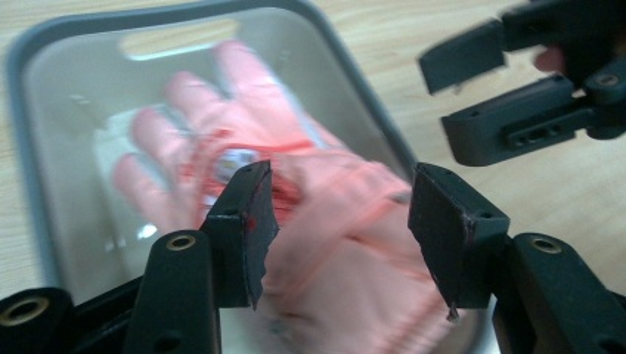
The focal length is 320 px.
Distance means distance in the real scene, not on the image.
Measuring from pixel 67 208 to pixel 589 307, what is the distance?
21.0 centimetres

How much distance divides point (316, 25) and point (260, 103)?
0.114 m

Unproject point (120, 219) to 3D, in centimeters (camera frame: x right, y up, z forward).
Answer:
(-13.6, -3.0, 22.5)

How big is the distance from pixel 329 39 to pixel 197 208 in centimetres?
15.6

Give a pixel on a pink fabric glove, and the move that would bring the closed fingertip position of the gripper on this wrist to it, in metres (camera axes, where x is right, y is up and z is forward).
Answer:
(296, 221), offset (-0.016, -0.010, 0.008)

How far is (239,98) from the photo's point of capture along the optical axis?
157mm

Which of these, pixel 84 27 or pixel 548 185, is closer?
pixel 84 27

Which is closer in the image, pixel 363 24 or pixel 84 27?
pixel 84 27

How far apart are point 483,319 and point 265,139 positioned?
0.142 metres

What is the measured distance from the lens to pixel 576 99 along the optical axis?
101 millimetres

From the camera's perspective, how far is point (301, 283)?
0.115m

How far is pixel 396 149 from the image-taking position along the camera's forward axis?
0.197 meters

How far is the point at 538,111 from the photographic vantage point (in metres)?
0.099

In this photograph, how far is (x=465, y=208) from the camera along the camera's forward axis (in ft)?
0.243

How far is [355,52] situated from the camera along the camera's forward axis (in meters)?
0.351

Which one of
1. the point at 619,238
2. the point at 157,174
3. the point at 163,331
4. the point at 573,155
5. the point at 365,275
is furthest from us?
the point at 573,155

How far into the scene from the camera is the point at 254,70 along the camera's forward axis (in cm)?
16.6

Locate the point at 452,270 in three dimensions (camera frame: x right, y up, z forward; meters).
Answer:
(0.034, -0.023, 0.077)
